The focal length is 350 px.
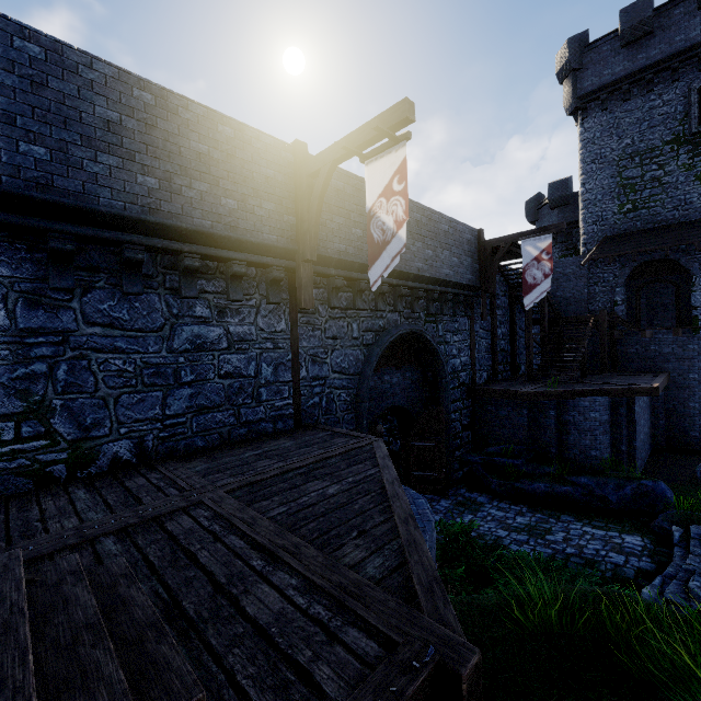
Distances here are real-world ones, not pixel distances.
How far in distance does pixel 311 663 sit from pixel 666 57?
1129 inches

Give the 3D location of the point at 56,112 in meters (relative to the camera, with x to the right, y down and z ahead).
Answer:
(-4.51, -3.65, 5.38)

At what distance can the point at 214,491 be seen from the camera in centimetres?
512

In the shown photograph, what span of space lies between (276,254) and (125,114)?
11.7 ft

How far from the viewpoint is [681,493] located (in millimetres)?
12750

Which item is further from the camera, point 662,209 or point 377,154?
point 662,209

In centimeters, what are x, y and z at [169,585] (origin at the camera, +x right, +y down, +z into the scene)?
(-163, 211, 314)

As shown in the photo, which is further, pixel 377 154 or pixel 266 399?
pixel 266 399

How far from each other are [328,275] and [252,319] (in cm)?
248

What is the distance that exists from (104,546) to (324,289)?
7408mm

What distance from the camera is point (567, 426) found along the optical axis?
14.0 m

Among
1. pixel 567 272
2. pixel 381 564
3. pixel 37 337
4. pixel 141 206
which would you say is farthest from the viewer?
pixel 567 272

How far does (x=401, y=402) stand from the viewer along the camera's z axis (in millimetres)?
13422

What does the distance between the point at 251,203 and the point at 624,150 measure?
22.9m

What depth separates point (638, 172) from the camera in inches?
765

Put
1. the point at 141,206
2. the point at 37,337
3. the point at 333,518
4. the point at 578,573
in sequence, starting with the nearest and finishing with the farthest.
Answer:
the point at 333,518 < the point at 37,337 < the point at 141,206 < the point at 578,573

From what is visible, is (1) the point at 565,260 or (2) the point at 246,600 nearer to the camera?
(2) the point at 246,600

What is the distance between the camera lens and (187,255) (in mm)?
6832

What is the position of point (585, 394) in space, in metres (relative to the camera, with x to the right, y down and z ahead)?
(9.24, 1.74, 13.78)

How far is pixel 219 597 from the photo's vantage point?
2.96 m

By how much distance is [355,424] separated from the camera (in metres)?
10.6

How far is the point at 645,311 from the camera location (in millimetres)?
23719

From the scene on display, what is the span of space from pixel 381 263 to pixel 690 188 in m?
20.9
